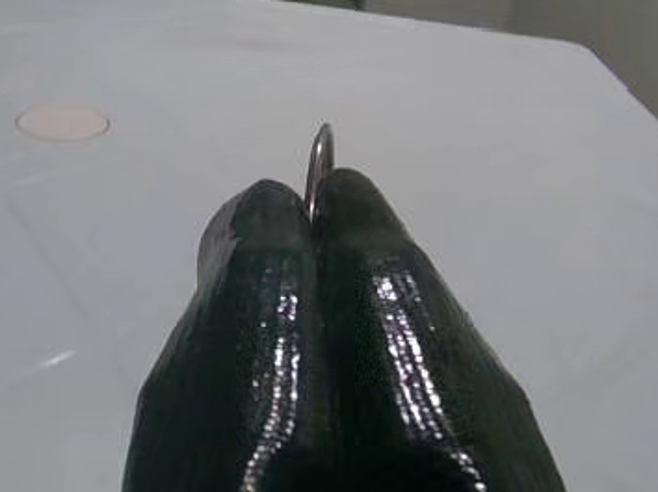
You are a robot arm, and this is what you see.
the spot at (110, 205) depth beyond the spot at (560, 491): 25 cm
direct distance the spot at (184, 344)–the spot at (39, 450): 15 cm
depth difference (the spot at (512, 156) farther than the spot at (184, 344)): 39 cm
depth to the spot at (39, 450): 20 cm
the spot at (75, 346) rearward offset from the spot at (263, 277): 17 cm
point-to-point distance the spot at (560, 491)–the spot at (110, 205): 28 cm
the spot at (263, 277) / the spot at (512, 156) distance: 40 cm
